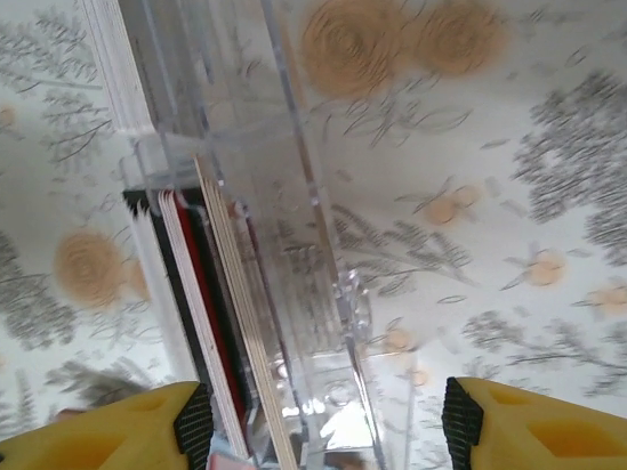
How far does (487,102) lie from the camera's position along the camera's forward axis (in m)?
0.17

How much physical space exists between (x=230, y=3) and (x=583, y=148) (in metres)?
0.16

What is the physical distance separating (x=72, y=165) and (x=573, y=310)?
0.792 feet

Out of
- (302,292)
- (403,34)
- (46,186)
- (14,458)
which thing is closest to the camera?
(14,458)

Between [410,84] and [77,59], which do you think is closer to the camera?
[410,84]

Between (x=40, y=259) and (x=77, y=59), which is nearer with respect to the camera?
(x=77, y=59)

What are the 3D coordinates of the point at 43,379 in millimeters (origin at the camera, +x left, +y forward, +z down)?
(154, 257, 83)

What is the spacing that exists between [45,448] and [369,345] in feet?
0.50

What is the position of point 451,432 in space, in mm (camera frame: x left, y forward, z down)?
(-28, 89, 40)

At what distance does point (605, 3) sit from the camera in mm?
156

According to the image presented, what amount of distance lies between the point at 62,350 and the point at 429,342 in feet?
0.65

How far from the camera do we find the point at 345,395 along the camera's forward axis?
211 millimetres

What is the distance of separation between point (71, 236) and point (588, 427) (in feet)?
0.78

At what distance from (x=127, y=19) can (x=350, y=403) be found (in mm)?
178

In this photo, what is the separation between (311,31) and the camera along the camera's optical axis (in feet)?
0.60

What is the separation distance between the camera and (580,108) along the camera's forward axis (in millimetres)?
164

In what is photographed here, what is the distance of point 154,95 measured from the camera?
0.13 m

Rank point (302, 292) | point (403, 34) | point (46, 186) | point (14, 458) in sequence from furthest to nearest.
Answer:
1. point (46, 186)
2. point (302, 292)
3. point (403, 34)
4. point (14, 458)

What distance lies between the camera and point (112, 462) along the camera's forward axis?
0.204 feet

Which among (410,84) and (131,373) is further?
(131,373)

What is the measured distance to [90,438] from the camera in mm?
72

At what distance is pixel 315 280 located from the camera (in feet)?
0.67

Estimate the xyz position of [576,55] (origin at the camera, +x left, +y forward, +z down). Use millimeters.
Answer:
(-98, 162, -67)
